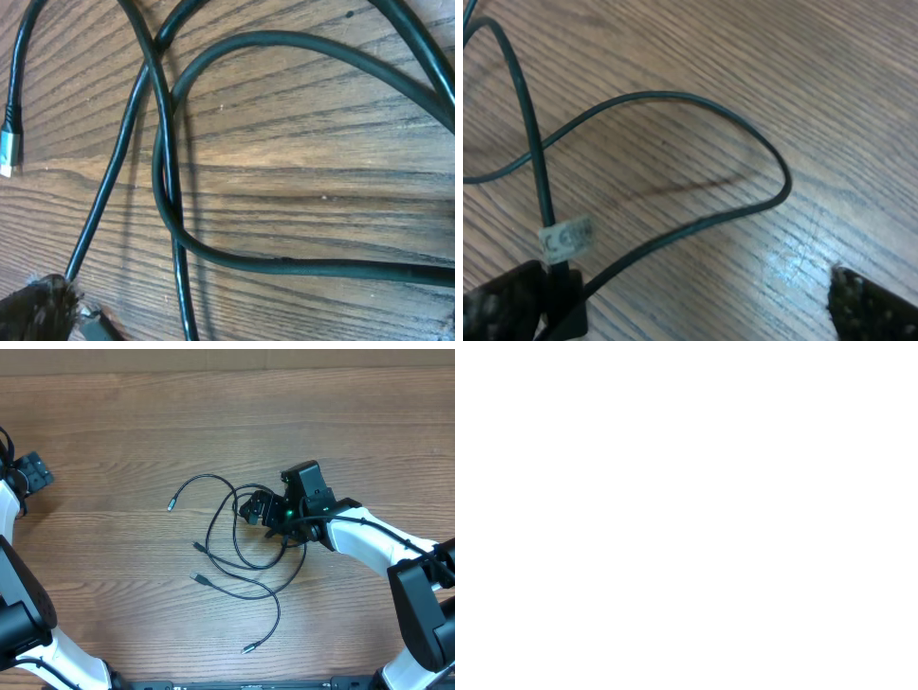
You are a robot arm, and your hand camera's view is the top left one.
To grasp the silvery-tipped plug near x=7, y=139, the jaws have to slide left.
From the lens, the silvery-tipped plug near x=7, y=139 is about 21.7 cm away.
